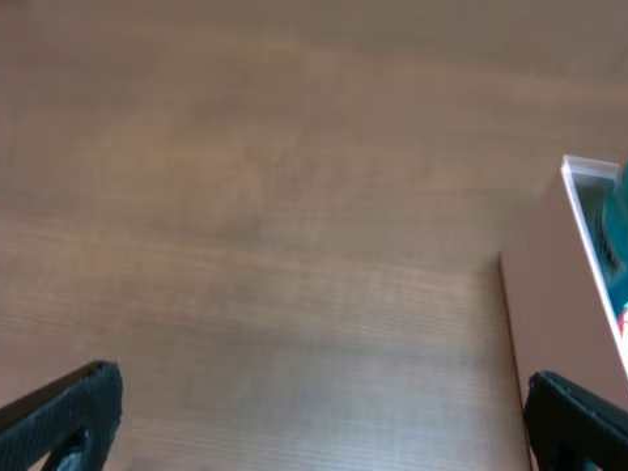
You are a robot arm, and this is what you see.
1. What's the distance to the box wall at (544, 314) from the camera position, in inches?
Approximately 10.4 inches.
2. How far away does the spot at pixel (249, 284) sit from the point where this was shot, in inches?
Looks like 12.6 inches.
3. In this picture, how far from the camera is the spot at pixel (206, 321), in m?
It's 0.298 meters away.
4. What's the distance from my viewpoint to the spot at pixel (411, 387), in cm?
It's 27.8 centimeters away.
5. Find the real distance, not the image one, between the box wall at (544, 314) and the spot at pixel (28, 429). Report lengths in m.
About 0.276 meters, straight-line.
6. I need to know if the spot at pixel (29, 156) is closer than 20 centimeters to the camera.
no
